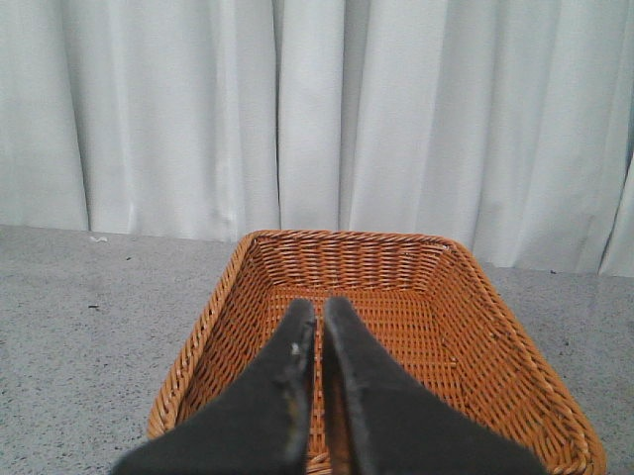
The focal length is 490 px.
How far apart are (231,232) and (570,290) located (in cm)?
44.6

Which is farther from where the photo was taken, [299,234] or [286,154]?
[286,154]

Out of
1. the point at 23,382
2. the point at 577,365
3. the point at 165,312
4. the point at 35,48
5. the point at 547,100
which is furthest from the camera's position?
the point at 35,48

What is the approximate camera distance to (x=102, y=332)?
0.463 metres

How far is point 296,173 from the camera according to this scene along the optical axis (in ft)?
2.123

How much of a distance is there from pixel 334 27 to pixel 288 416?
0.578 m

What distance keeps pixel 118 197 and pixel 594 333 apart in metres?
0.624

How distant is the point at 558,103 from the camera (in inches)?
22.78

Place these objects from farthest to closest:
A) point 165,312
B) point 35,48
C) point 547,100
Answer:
point 35,48, point 547,100, point 165,312

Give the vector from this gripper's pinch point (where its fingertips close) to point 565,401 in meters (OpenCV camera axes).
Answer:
(0.147, 0.076, 0.177)

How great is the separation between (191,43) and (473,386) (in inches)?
19.78

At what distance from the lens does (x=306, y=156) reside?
63.6 cm

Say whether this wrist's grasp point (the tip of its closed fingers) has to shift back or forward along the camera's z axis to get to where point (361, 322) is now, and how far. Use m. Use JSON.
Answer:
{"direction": "back", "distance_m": 0.017}

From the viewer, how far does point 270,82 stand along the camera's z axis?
2.026 ft

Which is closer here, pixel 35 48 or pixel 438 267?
pixel 438 267

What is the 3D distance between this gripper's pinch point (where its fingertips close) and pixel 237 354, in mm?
288

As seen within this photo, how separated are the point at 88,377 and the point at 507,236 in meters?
0.522

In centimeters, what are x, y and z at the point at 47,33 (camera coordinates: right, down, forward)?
(-34.2, -23.3, 62.3)

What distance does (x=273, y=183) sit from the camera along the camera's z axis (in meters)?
0.658

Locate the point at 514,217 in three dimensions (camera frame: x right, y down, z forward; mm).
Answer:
(260, -1, 649)

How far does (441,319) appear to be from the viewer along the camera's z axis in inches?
18.60

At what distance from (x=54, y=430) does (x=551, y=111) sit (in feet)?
1.932

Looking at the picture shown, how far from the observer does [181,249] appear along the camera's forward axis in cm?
66.5

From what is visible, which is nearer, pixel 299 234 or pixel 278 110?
pixel 299 234

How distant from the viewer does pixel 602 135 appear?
584 mm

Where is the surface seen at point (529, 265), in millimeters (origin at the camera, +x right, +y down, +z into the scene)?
(284, 64, 658)

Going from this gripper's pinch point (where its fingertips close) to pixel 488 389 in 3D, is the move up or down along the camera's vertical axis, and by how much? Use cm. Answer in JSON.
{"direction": "down", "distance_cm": 9.2}
